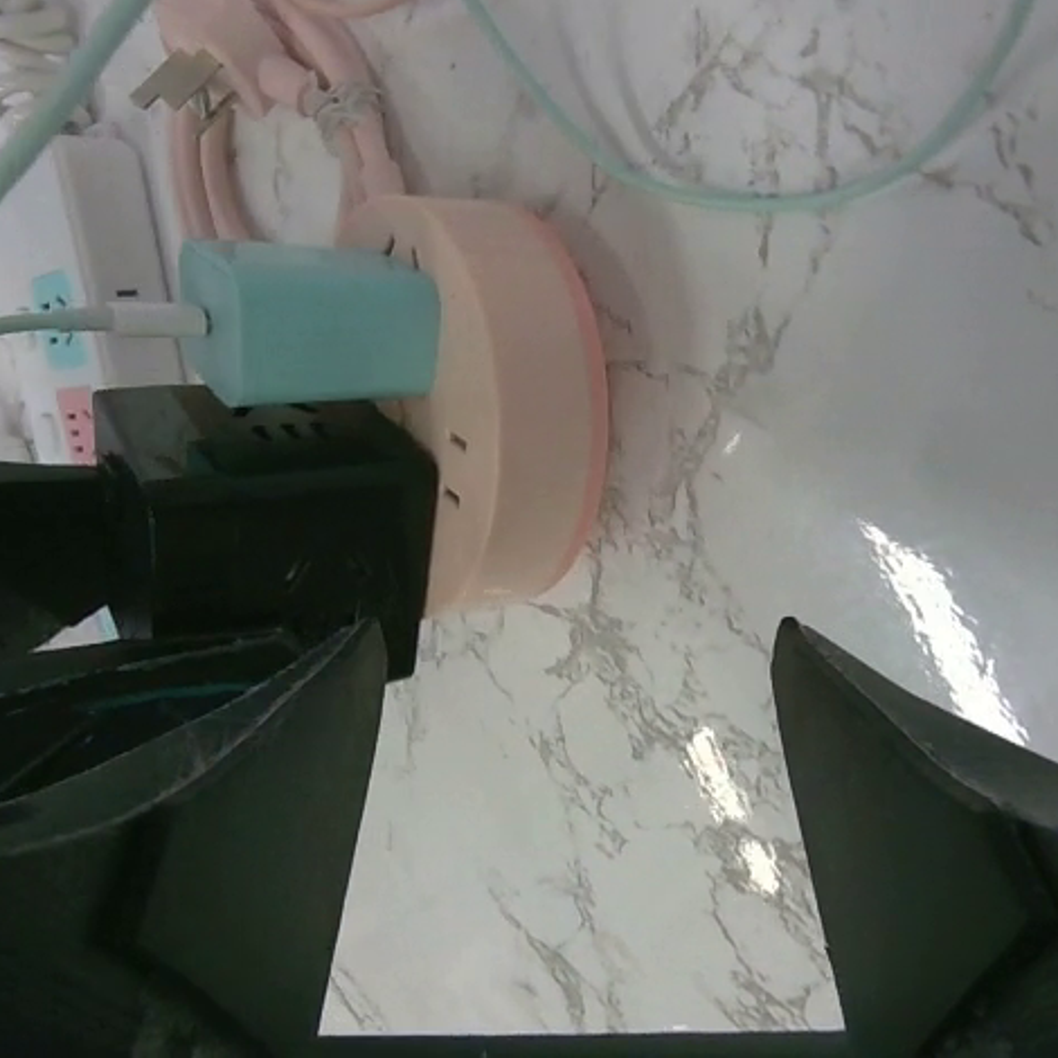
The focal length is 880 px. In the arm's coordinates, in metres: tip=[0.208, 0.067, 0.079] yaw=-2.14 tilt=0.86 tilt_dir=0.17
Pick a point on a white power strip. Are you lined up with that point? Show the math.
White power strip: at (68, 241)
Where the gripper would land if it went straight down: (766, 545)
Offset right in the picture ≈ -0.254 m
Offset up in the picture ≈ 0.074 m
Picture right, in the arm's axes = (cos(yaw), sin(yaw)) = (cos(-2.14), sin(-2.14)) = (-0.539, -0.842)
Picture up, in the arm's axes = (-sin(yaw), cos(yaw)) = (0.842, -0.539)
Move = offset right × picture right + offset up × picture up = -0.254 × (-0.539, -0.842) + 0.074 × (0.842, -0.539) = (0.199, 0.174) m
New position = tip + move = (0.208, 0.067) + (0.199, 0.174) = (0.407, 0.241) m
Length of the move = √(0.199² + 0.174²) = 0.264 m
Lined up (within 0.02 m)? 0.264 ≥ 0.02, so no
